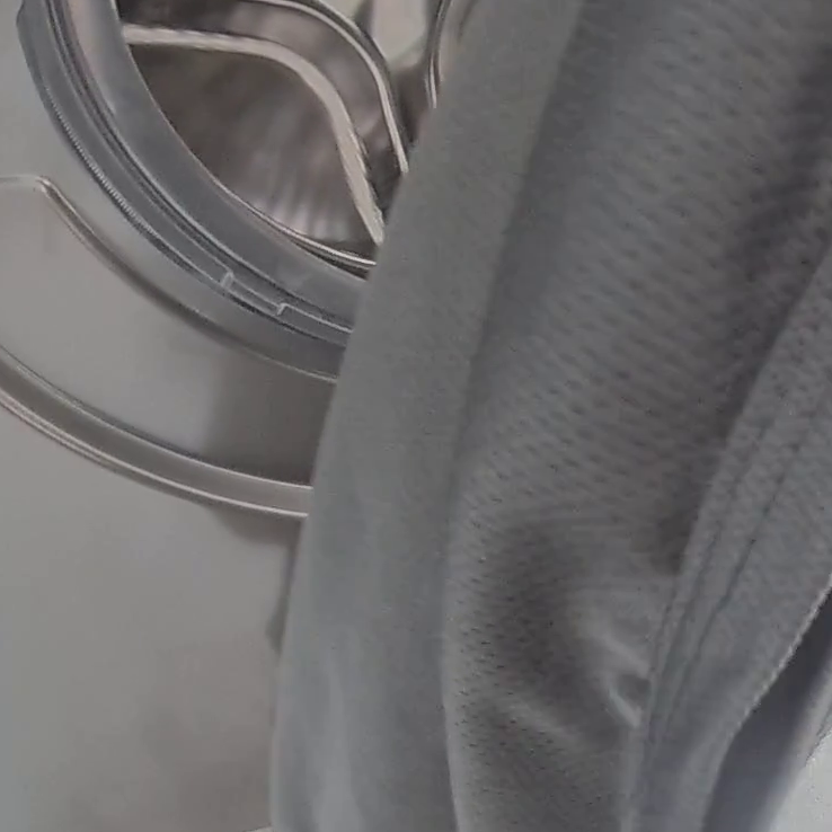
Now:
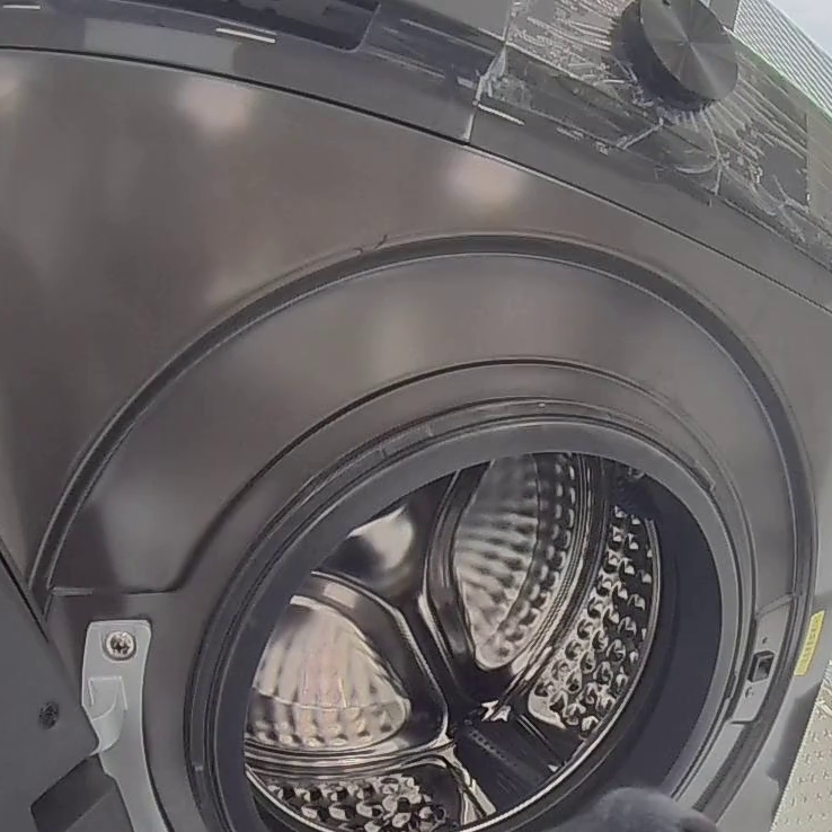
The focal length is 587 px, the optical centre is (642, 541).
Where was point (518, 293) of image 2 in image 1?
out of view
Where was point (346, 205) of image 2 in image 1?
out of view
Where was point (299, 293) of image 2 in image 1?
out of view
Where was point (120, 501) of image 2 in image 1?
out of view
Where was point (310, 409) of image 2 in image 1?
out of view
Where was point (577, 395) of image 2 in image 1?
out of view
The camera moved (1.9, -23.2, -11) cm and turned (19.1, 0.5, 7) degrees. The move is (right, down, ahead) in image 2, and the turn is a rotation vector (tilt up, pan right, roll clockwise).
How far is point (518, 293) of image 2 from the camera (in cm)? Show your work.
Match in image 1: out of view, so can't triangulate
Estimated depth: about 22.4 cm
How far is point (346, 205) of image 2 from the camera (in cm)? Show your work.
Match in image 1: out of view, so can't triangulate
Estimated depth: about 16.8 cm
